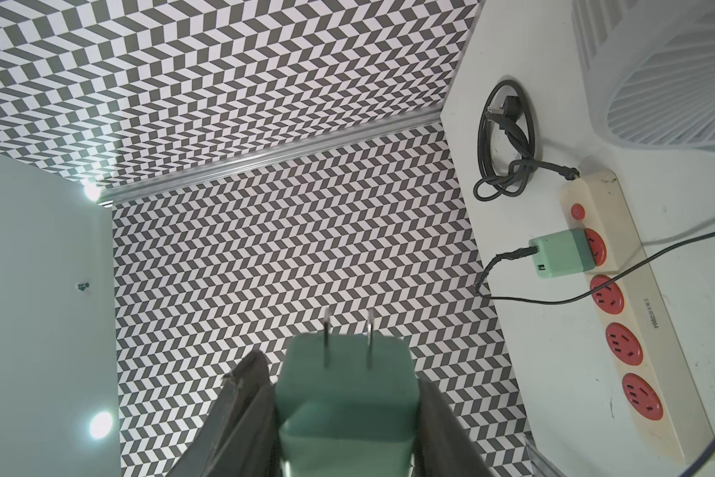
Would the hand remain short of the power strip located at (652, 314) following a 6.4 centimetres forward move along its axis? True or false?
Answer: true
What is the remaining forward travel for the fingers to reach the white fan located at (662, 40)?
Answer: In the gripper's forward direction, the gap from the tips to the white fan located at (662, 40) measures 6.7 centimetres.
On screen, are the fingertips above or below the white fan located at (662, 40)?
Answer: In the image, the fingertips are below the white fan located at (662, 40).
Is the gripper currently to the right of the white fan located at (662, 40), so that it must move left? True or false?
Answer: false
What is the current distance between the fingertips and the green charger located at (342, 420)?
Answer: Distance from the claw tips to the green charger located at (342, 420) is estimated at 2.8 centimetres.
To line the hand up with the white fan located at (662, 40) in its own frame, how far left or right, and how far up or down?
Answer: To line the gripper up with the white fan located at (662, 40) in its own frame, it should move 12.5 centimetres right and 9.7 centimetres up.
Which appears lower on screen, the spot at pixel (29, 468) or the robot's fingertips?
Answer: In the image, the spot at pixel (29, 468) appears lower than the robot's fingertips.
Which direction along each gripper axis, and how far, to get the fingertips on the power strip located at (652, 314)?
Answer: The hand-frame displacement from the fingertips to the power strip located at (652, 314) is 28.3 centimetres right, 9.1 centimetres down and 13.6 centimetres forward.
